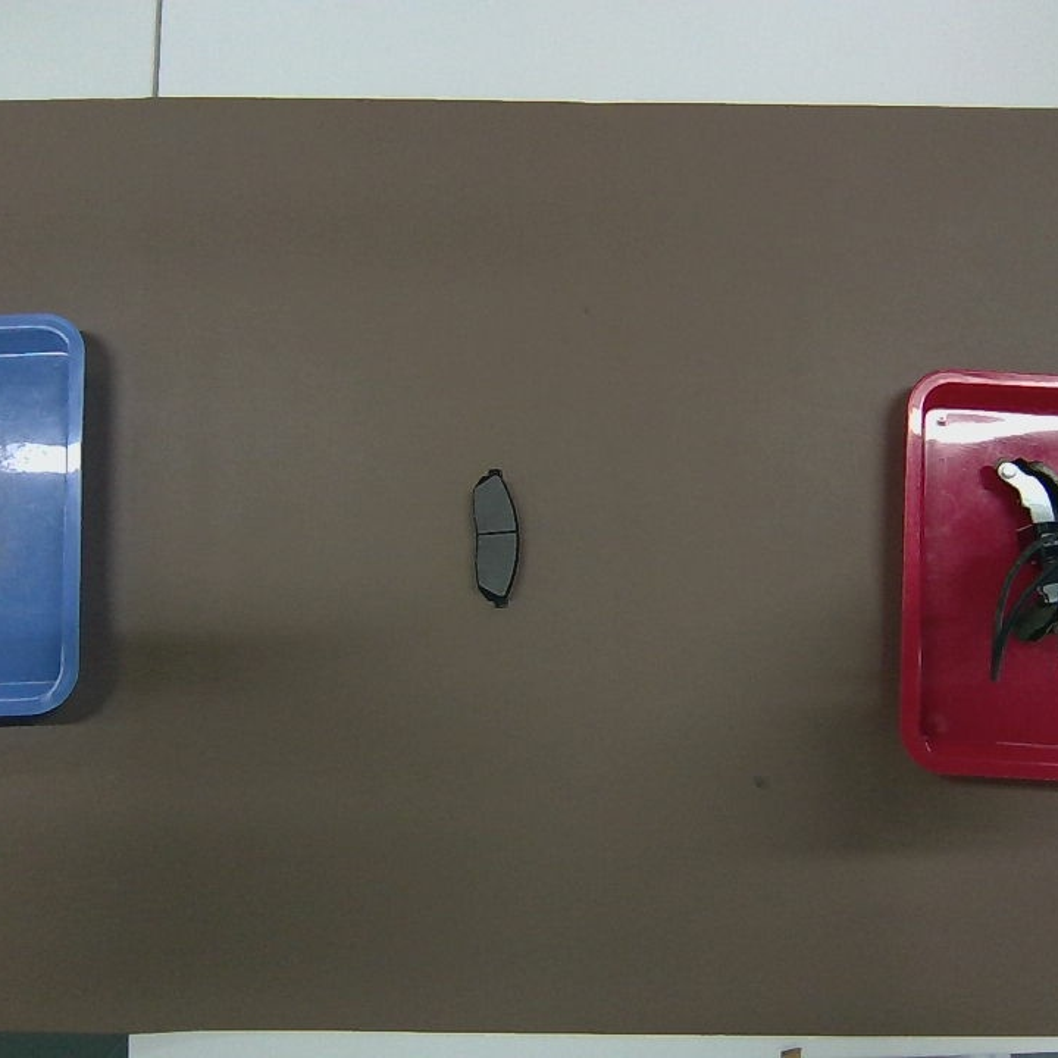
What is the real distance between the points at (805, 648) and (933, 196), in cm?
41.4
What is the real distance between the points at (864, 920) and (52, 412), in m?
0.804
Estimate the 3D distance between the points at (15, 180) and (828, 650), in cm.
81.8
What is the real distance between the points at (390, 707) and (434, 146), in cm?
49.0
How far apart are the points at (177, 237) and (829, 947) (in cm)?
81.7
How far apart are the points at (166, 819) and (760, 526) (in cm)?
54.8
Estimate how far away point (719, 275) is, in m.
0.882
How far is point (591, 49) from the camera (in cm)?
91.3
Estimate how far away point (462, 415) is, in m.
0.871
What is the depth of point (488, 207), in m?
0.887
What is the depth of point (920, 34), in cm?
91.2
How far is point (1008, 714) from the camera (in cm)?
83.9
